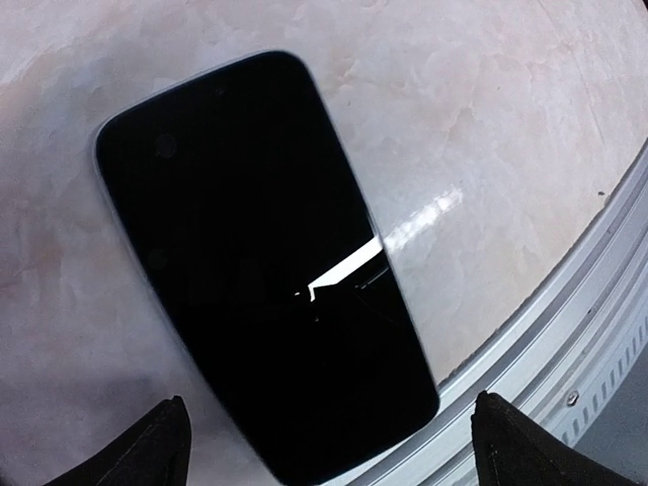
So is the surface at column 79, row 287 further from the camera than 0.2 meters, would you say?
Nope

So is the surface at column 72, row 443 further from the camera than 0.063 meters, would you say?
Yep

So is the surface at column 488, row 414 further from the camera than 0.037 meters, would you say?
Yep

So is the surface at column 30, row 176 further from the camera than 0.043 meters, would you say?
Yep

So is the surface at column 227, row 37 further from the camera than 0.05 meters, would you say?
Yep

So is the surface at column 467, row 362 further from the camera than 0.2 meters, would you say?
Nope

